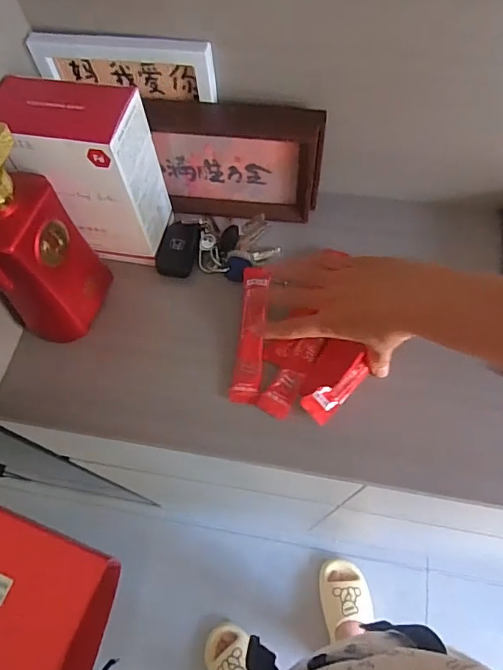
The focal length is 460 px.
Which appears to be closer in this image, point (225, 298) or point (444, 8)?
point (225, 298)

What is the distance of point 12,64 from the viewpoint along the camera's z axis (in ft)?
1.368

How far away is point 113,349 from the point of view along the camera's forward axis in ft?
1.602

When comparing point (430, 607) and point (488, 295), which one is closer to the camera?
point (488, 295)

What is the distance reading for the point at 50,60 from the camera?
44.6 cm

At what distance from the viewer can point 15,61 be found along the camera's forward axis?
0.419m

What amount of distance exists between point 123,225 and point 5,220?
115 millimetres

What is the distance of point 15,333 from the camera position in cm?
47.1

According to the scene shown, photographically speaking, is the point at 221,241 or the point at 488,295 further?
the point at 221,241

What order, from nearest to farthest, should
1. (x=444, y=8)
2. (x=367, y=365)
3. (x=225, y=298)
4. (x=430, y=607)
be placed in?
1. (x=367, y=365)
2. (x=225, y=298)
3. (x=444, y=8)
4. (x=430, y=607)

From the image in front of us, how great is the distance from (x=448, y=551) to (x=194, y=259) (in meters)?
1.129

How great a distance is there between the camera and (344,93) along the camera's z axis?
23.14 inches

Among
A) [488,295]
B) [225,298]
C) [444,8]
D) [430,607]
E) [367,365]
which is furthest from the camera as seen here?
[430,607]

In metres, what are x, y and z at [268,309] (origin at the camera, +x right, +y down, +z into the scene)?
(0.018, -0.026, 0.479)

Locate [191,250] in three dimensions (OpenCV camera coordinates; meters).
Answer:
(-0.066, -0.094, 0.513)

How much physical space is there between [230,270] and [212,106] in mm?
165

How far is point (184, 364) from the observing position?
18.73 inches

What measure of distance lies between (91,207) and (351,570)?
113.6cm

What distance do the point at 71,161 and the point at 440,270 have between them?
311mm

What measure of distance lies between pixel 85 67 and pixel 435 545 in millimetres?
1318

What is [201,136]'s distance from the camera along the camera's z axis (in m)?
0.475

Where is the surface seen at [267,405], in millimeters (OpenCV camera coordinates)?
(15, 68, 439)

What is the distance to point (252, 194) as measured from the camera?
1.715 ft
